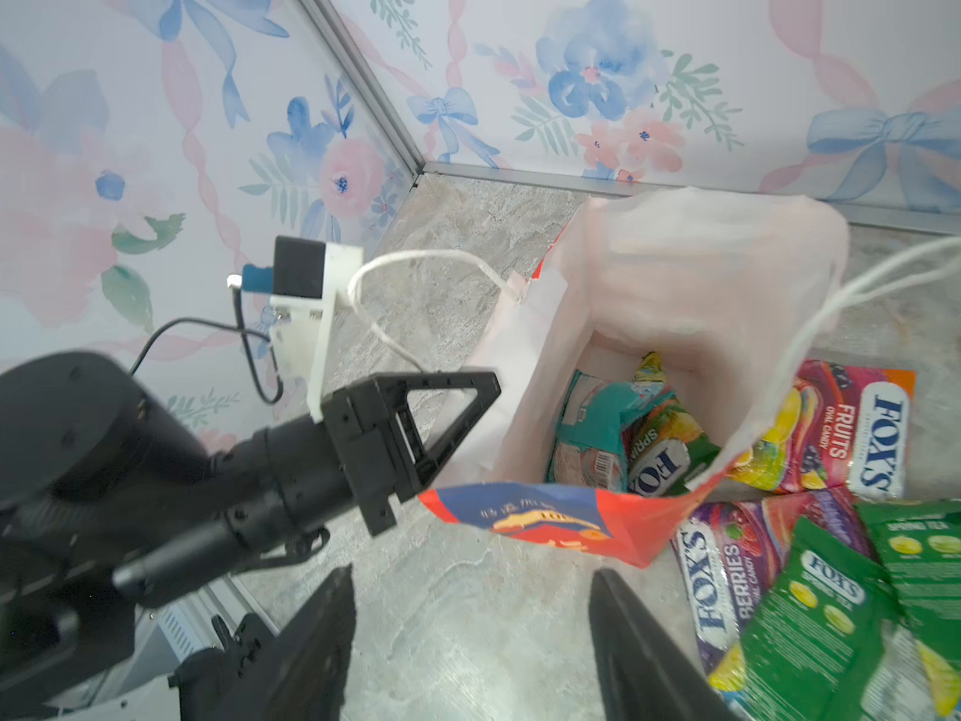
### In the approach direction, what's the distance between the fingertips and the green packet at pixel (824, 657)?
The green packet at pixel (824, 657): 110 millimeters.

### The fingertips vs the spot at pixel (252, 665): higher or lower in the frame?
In the frame, the fingertips appear higher than the spot at pixel (252, 665).

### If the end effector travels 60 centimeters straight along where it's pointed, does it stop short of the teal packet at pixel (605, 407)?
no

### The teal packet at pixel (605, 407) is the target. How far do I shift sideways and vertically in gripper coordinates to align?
It's 122 millimeters right and 108 millimeters down in the gripper's frame.

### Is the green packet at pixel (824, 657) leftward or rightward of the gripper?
Right.

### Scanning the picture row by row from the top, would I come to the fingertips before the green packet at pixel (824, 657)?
Yes.

